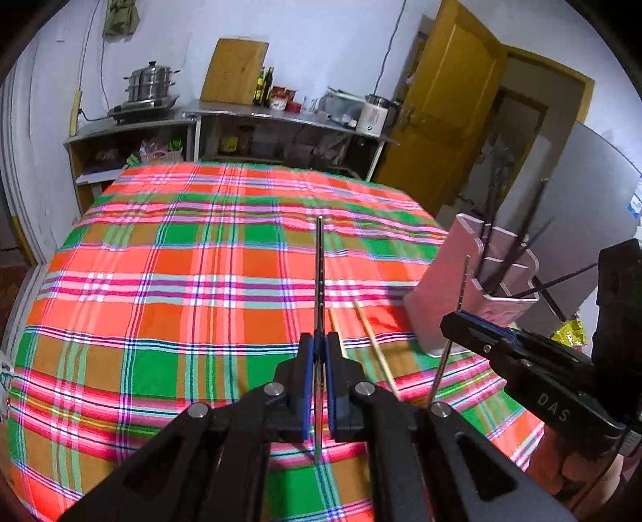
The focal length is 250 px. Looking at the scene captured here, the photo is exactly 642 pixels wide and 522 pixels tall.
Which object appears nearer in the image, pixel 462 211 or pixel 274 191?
pixel 274 191

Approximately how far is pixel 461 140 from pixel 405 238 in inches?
66.12

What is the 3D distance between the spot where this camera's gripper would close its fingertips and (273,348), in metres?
0.11

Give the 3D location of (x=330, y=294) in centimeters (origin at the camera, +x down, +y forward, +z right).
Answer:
(2.1, 28.9, 1.6)

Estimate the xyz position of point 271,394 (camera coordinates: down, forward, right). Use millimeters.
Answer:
(40, 77, -15)

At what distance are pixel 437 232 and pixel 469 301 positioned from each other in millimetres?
327

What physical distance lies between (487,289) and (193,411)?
299mm

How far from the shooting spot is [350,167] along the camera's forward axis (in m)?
1.59

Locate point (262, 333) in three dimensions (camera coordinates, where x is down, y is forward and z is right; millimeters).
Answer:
(55, 230, -52)

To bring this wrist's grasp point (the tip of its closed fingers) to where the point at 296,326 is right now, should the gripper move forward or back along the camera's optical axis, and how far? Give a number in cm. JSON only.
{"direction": "forward", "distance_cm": 11.5}

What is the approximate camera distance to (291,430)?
0.217 ft

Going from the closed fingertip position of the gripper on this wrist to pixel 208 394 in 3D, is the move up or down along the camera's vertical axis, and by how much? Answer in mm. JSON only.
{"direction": "down", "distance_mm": 63}

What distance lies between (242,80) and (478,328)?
155.3 centimetres

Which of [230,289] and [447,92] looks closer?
[230,289]

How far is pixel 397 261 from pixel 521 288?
19.9cm

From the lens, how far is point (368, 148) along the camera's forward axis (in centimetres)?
138.8

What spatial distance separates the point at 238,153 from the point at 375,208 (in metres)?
1.19

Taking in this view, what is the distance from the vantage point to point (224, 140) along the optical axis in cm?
121.7

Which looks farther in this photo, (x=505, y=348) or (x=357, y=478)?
(x=357, y=478)

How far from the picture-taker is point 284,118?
991mm

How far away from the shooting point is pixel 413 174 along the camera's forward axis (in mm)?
1564

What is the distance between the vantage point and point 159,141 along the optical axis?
2.892 feet

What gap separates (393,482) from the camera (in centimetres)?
4.1

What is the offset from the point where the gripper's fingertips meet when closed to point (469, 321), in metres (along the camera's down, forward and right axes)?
(-0.005, 0.006, 0.099)

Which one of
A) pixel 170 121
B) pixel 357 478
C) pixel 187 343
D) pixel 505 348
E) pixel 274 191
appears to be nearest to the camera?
pixel 505 348

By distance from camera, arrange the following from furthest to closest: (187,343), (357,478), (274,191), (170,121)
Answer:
(170,121)
(274,191)
(187,343)
(357,478)

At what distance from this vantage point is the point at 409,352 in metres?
0.26
